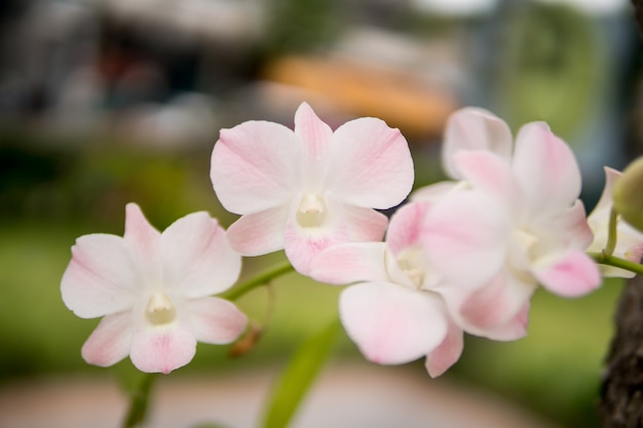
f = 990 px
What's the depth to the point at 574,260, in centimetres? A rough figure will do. ~26 cm
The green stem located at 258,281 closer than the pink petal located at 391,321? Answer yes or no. No
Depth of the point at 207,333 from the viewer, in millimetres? ~321 mm
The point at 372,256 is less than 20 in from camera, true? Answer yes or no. Yes
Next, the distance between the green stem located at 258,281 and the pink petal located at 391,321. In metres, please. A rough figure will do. ~0.09 m
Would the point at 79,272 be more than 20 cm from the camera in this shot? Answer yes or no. Yes
